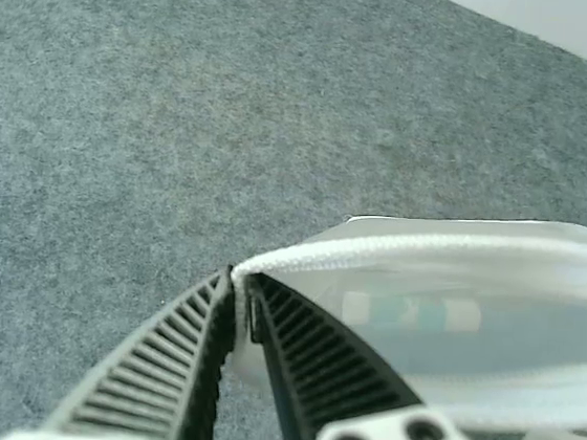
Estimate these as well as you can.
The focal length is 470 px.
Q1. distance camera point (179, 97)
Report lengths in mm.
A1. Point (179, 97) sits about 354 mm away.

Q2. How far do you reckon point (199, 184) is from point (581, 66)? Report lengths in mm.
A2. About 341 mm, straight-line.

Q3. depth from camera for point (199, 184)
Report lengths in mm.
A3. About 325 mm from the camera.

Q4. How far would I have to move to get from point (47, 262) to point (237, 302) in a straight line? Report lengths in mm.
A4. Approximately 215 mm.

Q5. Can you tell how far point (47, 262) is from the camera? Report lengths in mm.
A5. The depth is 296 mm.

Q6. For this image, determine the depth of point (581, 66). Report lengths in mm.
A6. 412 mm.

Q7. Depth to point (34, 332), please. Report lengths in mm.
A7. Somewhere near 277 mm.

